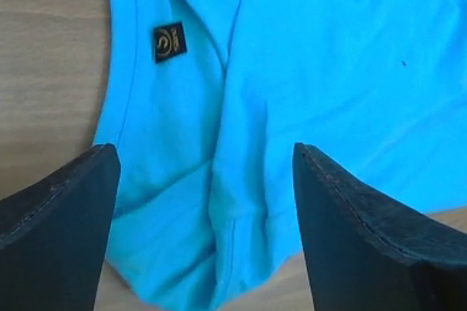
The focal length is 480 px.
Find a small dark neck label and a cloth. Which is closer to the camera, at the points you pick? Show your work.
Small dark neck label: pixel (169, 36), depth ≈ 23.3 cm
Cloth: pixel (422, 38), depth ≈ 29.5 cm
Comparison: 23.3 < 29.5
Closer: small dark neck label
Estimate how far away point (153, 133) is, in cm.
23.2
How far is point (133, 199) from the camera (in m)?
0.226
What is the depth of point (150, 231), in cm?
22.4
